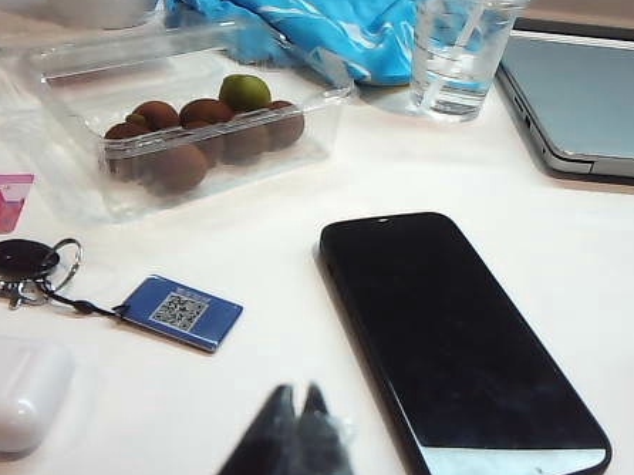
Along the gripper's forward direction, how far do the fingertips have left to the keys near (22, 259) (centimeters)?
17.3 cm.
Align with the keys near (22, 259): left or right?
Left.
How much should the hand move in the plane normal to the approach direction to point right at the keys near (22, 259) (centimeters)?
Left by 14.9 cm and down by 11.0 cm.
